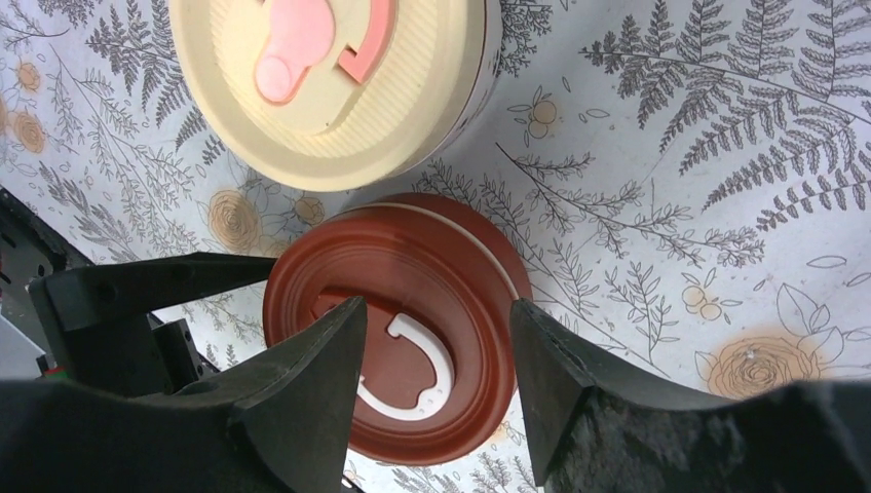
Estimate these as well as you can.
Question: Along the line the hand is pointing, how far ahead of the fingertips does the red lid at (430, 264) lie? (in mm) A rough figure will do. Don't use digits.
Answer: twenty millimetres

Question: Based on this wrist cam shot, is the white C-shaped handle at (407, 328) left of where the TCP is now? Yes or no?
Answer: yes

